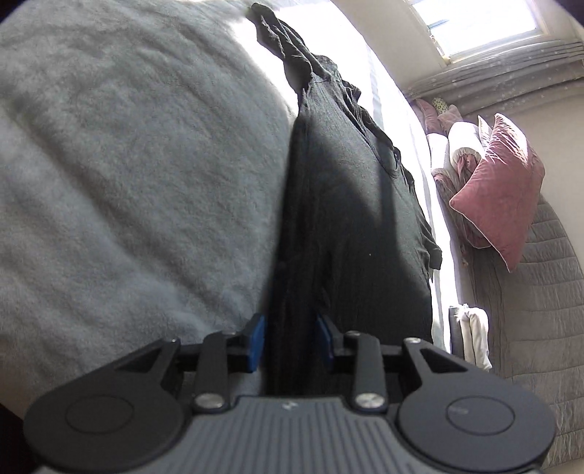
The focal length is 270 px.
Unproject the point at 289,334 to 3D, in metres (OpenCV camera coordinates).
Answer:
(-0.001, 0.048, 0.168)

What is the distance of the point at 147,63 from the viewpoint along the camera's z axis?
0.13 m

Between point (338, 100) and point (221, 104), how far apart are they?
248mm

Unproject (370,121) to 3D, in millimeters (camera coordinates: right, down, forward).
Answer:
(143, -243, 431)

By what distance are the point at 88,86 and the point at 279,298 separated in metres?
0.17

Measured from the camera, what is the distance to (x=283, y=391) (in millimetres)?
151

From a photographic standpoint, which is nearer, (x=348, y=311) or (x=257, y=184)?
(x=257, y=184)

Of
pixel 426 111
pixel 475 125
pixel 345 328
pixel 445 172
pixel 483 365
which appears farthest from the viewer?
pixel 426 111

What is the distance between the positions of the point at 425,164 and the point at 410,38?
1.81m

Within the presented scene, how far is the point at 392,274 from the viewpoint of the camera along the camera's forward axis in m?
0.32

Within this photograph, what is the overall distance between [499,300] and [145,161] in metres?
1.30

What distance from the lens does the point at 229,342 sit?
0.10 m

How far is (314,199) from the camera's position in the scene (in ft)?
0.75

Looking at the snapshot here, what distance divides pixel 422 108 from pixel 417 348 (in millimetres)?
2330

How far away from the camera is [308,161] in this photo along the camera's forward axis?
23.7cm

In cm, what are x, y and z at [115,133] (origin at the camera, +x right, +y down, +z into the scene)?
(-9.0, -6.4, 10.9)

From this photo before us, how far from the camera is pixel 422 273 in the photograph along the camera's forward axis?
1.447 ft

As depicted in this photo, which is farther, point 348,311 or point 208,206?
point 348,311

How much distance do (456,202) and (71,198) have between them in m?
1.11

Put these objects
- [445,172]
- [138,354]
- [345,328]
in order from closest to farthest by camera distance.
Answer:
1. [138,354]
2. [345,328]
3. [445,172]

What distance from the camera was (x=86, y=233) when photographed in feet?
0.30

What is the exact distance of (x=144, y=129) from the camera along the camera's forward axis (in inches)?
4.84

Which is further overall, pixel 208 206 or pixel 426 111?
pixel 426 111
